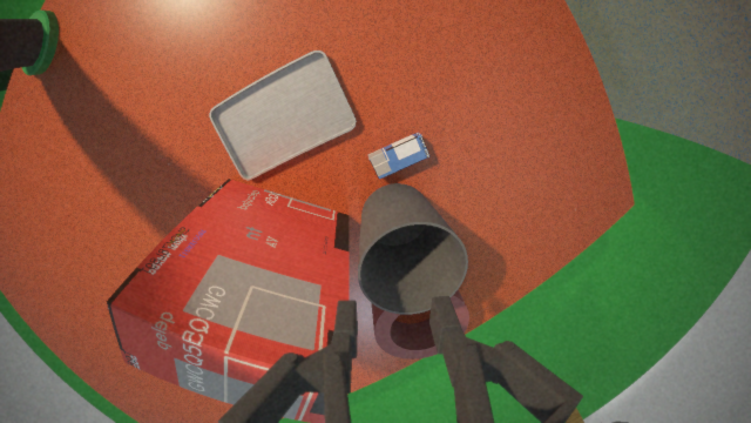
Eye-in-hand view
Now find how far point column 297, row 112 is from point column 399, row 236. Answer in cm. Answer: Approx. 17 cm.
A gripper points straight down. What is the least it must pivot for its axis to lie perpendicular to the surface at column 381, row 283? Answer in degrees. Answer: Approx. 86 degrees.
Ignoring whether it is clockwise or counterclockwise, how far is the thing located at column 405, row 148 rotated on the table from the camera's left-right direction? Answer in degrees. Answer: Approx. 24 degrees.
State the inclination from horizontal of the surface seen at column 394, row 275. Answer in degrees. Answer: Approx. 86 degrees.
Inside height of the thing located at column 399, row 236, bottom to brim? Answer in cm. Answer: Approx. 10 cm.
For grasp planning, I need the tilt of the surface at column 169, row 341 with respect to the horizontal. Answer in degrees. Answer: Approx. 0 degrees.
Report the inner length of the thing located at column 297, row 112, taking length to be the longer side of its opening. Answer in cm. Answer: Approx. 12 cm.
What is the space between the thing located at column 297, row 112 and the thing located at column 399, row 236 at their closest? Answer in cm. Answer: Approx. 7 cm.
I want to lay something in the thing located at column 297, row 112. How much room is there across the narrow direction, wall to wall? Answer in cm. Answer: Approx. 8 cm.
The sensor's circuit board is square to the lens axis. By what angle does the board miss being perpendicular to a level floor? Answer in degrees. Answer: Approx. 66 degrees.
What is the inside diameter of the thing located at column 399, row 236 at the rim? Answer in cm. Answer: Approx. 8 cm.
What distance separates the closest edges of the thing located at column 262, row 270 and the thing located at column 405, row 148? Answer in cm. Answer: Approx. 5 cm.
